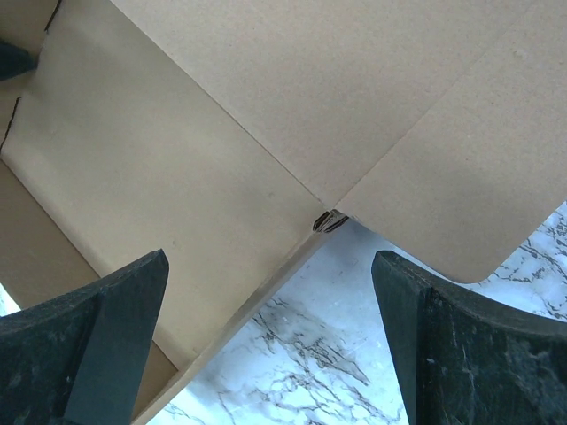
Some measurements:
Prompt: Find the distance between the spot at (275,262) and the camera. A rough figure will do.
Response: 21cm

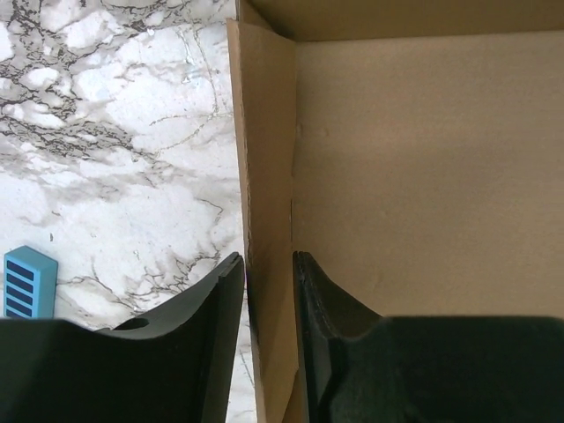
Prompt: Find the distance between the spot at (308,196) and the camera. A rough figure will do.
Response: 17cm

